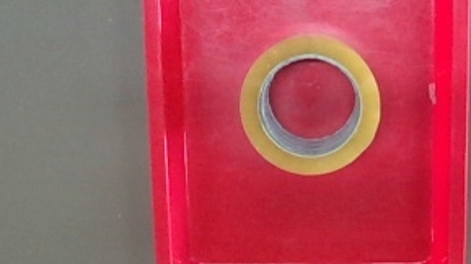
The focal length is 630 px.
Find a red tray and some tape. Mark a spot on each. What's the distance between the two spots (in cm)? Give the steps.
Red tray: pixel (272, 8), depth: about 54.0 cm
Tape: pixel (305, 155), depth: about 50.3 cm
Difference in the image plane: about 12.4 cm
Depth difference = 54.0 - 50.3 = 3.7 cm
Total distance = sqrt(difference in the image plane^2 + depth difference^2) = sqrt(12.4^2 + 3.7^2) = 12.9 cm
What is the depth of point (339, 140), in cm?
51.7
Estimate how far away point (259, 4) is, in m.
0.540
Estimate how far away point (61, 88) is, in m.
0.553
